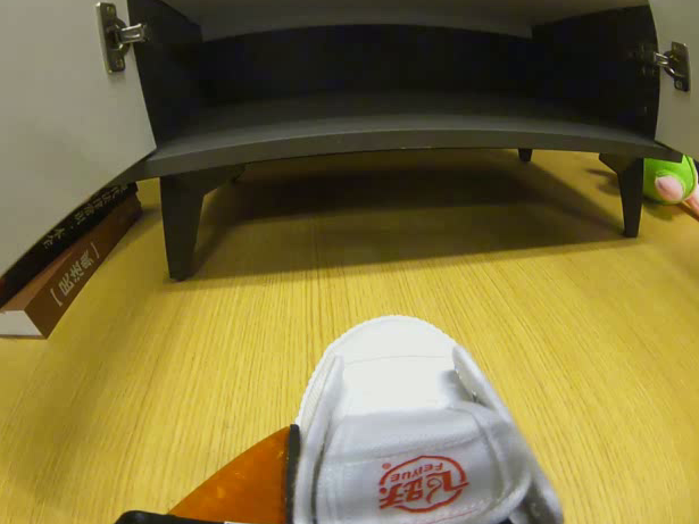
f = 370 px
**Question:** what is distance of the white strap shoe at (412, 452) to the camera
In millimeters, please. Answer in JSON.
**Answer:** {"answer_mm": 102}

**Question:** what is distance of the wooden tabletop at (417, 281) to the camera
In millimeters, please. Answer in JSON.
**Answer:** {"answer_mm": 266}

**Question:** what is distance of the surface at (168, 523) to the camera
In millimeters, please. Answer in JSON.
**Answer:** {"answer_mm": 55}

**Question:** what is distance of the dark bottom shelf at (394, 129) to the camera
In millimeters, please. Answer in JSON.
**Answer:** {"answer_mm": 213}

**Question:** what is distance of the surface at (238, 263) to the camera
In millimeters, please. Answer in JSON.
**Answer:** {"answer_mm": 307}

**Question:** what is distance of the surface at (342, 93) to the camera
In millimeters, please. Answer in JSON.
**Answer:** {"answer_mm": 356}

